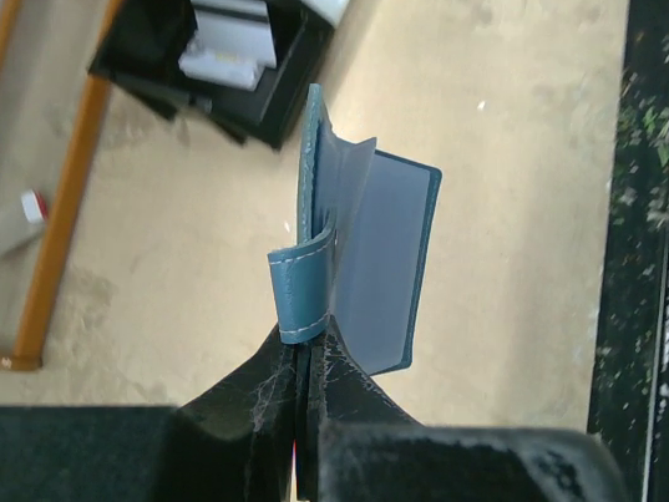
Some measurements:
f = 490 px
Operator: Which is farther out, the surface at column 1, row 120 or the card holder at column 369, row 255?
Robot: surface at column 1, row 120
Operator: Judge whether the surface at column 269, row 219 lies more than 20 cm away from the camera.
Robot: Yes
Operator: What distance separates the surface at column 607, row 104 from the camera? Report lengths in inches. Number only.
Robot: 13.9
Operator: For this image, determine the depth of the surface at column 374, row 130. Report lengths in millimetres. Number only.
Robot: 407
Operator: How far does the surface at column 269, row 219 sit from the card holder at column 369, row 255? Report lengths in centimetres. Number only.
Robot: 24.2
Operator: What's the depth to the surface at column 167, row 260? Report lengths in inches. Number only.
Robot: 17.5
